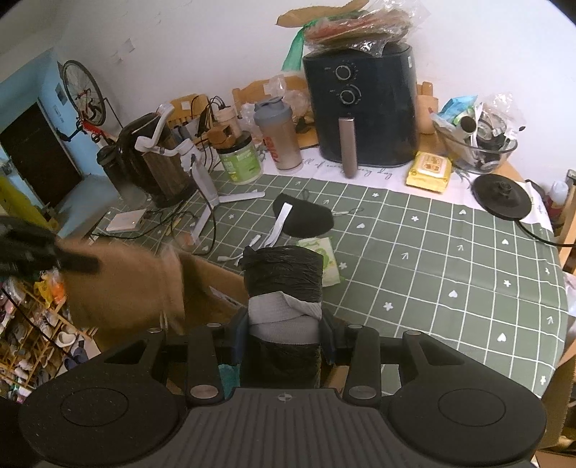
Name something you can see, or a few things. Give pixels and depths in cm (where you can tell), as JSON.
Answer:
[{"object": "grey band", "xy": [279, 316]}, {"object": "tan drawstring pouch", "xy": [122, 288], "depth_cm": 22.3}, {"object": "cardboard box", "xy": [216, 284], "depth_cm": 31.8}]

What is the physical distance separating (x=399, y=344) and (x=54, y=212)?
188.55 inches

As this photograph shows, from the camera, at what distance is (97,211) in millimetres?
2684

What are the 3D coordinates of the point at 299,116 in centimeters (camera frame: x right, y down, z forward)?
(5.1, -44.6, 82.1)

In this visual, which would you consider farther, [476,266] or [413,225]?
[413,225]

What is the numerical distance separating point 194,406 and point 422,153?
669 millimetres

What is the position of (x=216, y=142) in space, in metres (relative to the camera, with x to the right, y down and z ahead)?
(-0.165, -0.265, 0.607)

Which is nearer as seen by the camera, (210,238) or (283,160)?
(210,238)

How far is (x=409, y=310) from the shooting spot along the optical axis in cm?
36.4

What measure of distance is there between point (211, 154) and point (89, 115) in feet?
5.885

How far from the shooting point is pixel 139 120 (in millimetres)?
597

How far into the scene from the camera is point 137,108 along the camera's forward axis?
4.892 feet

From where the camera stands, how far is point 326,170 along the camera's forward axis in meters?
0.651

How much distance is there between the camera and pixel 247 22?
2.559 ft

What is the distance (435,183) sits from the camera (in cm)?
48.8

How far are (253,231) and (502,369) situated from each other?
52.3 cm

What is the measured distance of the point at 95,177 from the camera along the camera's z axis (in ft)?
10.963

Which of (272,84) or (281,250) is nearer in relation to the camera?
(281,250)
